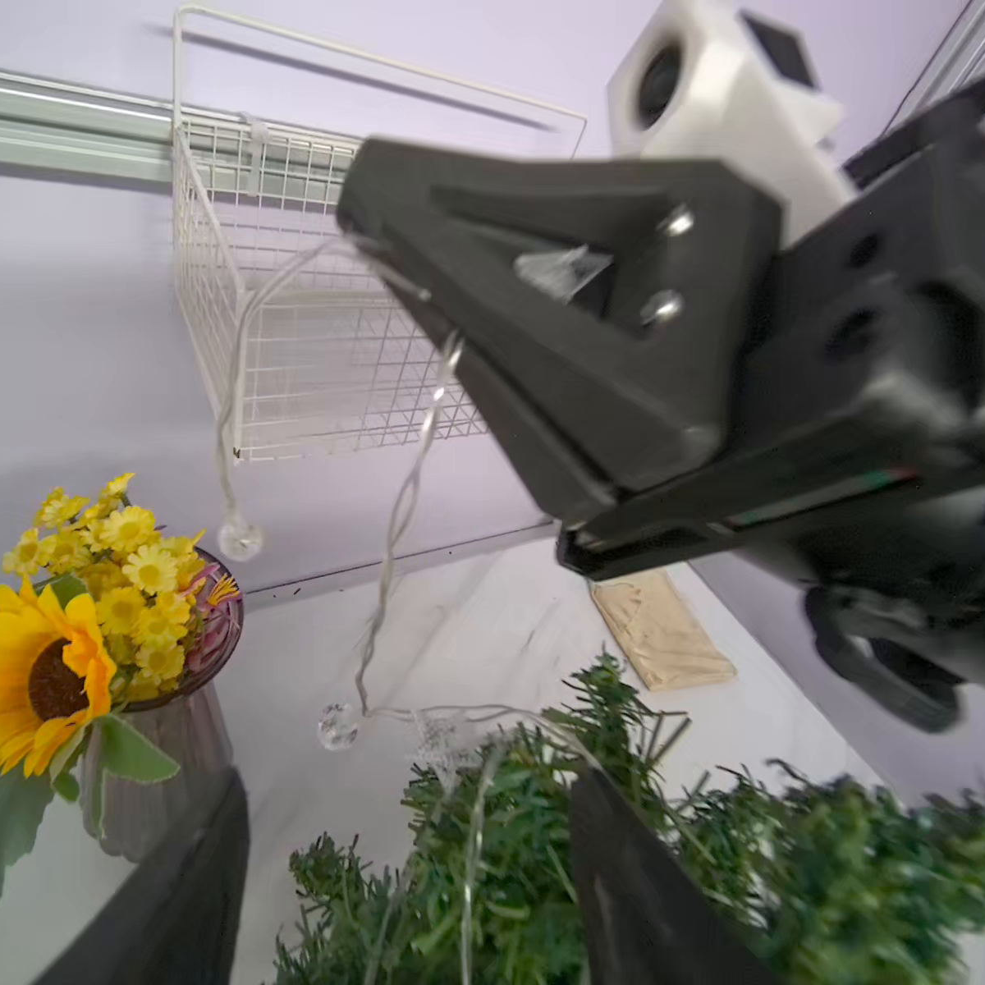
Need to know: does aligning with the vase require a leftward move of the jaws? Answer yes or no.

Yes

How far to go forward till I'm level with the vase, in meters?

0.17 m.

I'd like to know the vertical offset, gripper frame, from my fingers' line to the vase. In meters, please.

0.24 m down relative to the gripper axis.

